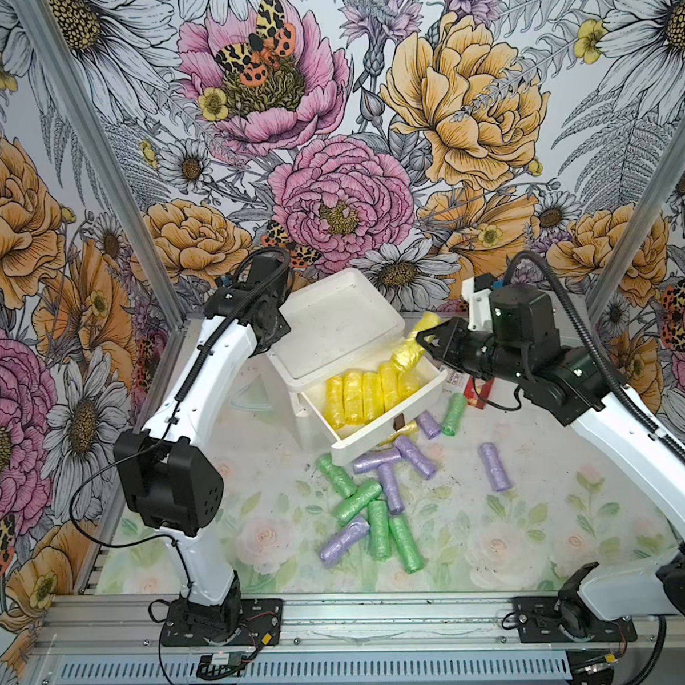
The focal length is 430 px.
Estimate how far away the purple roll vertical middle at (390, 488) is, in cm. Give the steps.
Real size ≈ 10.9 cm
Endpoints: (382, 462), (399, 513)
Size in the image = √((399 − 382)² + (513 − 462)²) = 54 px
Distance from the camera = focal length × real size / size in the image = 430 × 10.9 / 54 = 86.8 cm
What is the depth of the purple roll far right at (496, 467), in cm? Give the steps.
Real size ≈ 10.8 cm
Endpoints: (486, 442), (505, 492)
Size in the image = √((505 − 486)² + (492 − 442)²) = 53 px
Distance from the camera = focal length × real size / size in the image = 430 × 10.8 / 53 = 87.6 cm
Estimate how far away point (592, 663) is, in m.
0.723
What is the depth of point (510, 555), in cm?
83.3
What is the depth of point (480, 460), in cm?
95.9
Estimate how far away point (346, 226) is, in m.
1.060
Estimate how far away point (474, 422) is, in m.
1.014
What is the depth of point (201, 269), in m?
1.153
